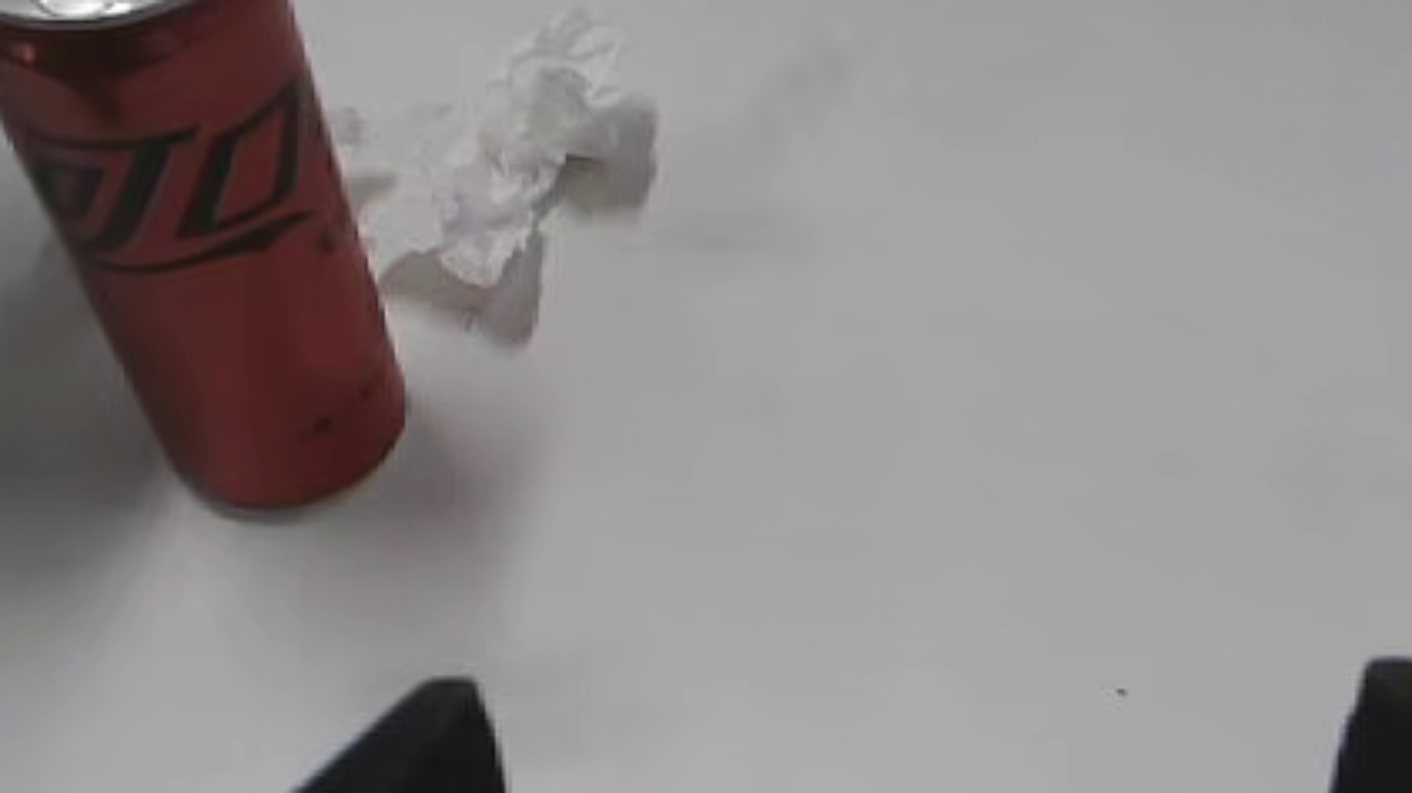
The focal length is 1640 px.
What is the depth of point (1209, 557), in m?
0.391
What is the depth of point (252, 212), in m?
0.318
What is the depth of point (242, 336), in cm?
33.7
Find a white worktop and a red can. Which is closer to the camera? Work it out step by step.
White worktop: at (1209, 326), depth ≈ 44.1 cm
Red can: at (179, 175), depth ≈ 30.3 cm
Depths: 30.3 < 44.1
Answer: red can
